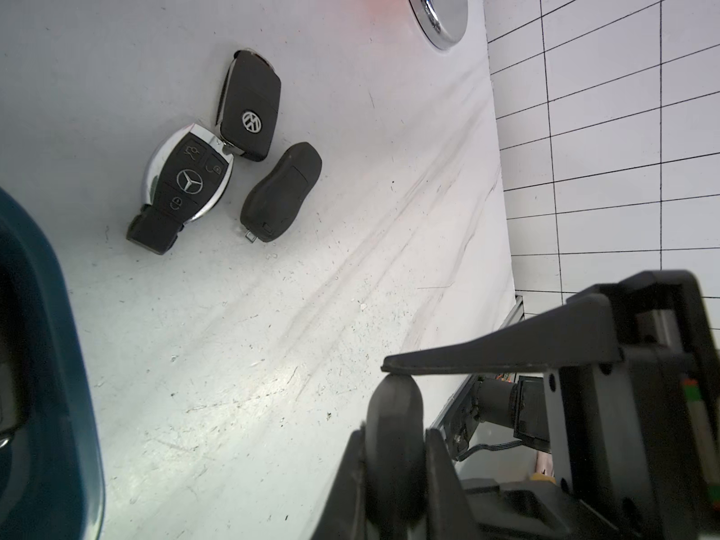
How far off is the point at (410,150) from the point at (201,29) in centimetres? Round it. 27 cm.
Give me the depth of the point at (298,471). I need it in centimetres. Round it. 27 cm.
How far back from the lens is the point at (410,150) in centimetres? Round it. 43 cm.
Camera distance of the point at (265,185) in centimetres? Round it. 24 cm.
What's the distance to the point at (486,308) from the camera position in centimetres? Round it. 62 cm.
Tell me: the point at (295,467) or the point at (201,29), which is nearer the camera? The point at (201,29).
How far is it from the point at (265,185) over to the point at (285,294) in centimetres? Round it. 9 cm.
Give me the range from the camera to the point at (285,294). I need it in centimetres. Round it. 27 cm.
